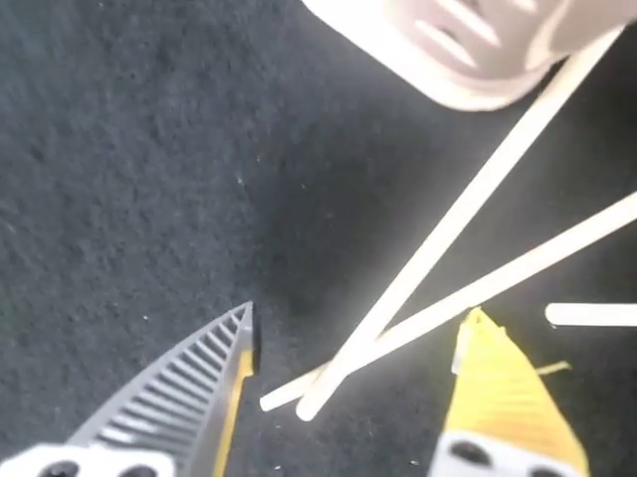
Which of these two is further from the camera: the spot at pixel 445,186, the spot at pixel 105,391? the spot at pixel 105,391
